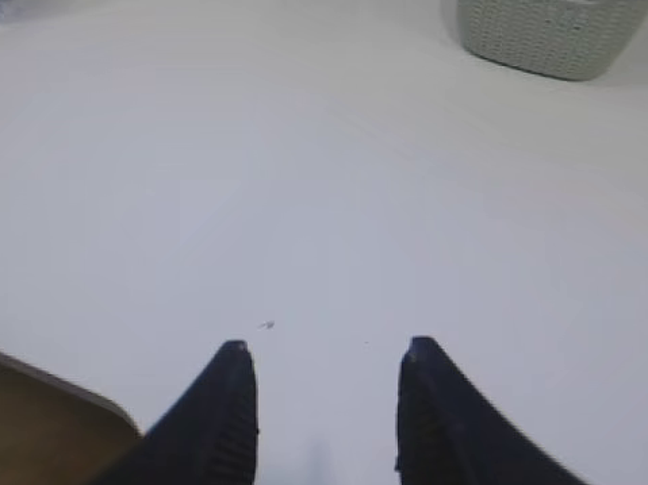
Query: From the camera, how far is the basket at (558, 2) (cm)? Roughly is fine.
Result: I'd estimate 47 cm.
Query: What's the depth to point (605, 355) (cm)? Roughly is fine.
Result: The camera is 38 cm from point (605, 355).
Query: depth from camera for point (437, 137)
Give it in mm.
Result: 482 mm.
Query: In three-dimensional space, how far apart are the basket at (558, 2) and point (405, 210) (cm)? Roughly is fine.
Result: Roughly 19 cm.
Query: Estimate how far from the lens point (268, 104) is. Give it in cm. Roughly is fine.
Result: Its depth is about 50 cm.
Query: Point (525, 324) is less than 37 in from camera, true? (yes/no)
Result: yes
